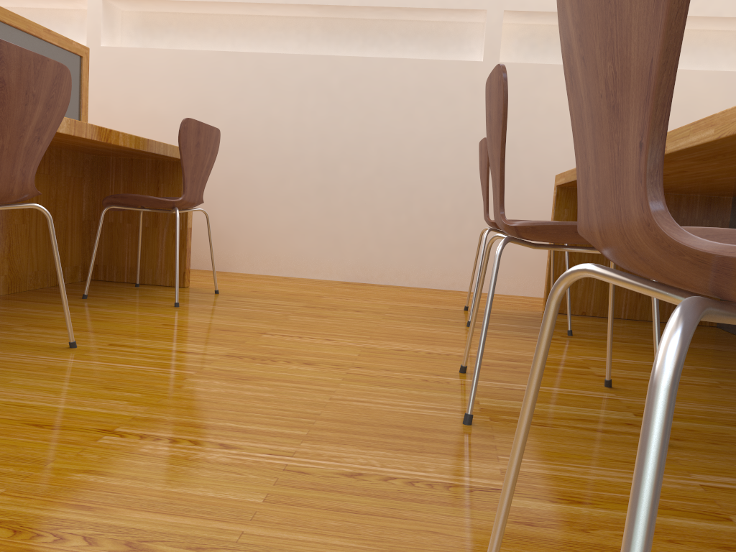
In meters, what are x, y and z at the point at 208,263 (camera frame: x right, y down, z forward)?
(-0.90, -0.07, 3.60)

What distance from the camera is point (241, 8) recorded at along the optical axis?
3562 millimetres

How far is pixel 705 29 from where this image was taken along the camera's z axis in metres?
3.36

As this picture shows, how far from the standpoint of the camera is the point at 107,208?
2388 mm

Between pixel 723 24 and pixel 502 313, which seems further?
pixel 723 24

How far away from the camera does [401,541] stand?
771mm

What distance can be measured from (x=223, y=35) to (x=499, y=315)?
7.63 feet

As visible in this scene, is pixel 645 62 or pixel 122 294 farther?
pixel 122 294

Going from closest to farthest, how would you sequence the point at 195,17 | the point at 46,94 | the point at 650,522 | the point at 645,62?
the point at 650,522
the point at 645,62
the point at 46,94
the point at 195,17

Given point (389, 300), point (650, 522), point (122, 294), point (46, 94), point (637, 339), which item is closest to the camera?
point (650, 522)

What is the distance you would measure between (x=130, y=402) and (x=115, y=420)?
0.11 meters

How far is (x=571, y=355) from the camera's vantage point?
194cm

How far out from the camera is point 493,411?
132cm

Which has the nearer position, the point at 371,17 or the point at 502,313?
the point at 502,313

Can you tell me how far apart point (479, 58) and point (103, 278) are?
89.5 inches

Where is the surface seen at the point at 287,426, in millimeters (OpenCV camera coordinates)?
(-144, 271, 1146)

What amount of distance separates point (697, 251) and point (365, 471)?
758 millimetres

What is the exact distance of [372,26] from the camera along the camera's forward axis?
11.8 ft

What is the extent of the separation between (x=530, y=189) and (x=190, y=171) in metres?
1.79

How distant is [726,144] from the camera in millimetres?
1154

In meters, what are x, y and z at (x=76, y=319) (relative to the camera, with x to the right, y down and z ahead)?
(-0.90, 0.13, 1.97)

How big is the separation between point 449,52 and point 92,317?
2443 mm

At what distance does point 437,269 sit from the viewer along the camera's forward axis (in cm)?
344
